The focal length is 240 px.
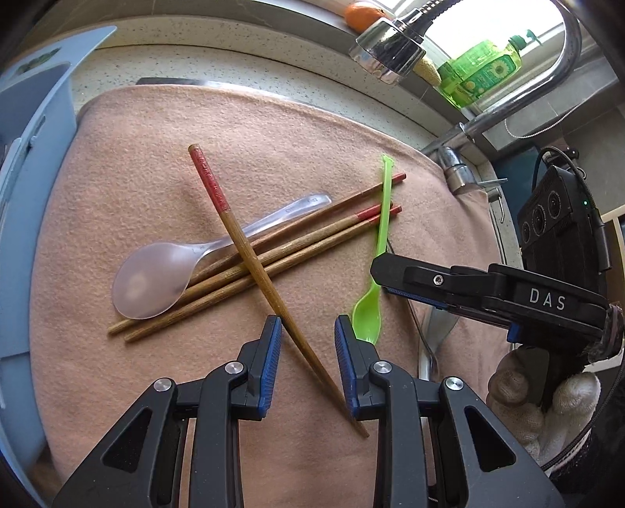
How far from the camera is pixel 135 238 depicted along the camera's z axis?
0.345ft

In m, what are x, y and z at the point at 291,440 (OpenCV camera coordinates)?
(-0.010, 0.108, 0.114)

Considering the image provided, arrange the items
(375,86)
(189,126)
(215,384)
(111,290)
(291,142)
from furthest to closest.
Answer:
1. (375,86)
2. (291,142)
3. (189,126)
4. (111,290)
5. (215,384)

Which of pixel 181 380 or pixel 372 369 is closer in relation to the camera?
pixel 372 369

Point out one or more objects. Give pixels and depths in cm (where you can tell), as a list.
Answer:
- blue rack (27,164)
- pink cloth (164,164): 12.1 cm

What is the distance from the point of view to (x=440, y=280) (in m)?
0.104

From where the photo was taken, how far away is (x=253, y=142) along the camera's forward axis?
154 millimetres

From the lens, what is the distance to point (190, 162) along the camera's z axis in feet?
0.426

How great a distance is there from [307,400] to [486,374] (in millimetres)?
257

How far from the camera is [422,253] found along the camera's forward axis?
0.204m

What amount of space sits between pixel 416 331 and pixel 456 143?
0.261 meters

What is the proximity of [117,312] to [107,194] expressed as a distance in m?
0.069

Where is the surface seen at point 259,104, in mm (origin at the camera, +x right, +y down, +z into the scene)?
(-40, -127, 164)

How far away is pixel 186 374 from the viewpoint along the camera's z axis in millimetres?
102

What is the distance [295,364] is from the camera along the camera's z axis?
130 millimetres

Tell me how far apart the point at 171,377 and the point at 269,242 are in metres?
0.094

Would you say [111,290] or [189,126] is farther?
[189,126]

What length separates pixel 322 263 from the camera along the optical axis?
155 millimetres
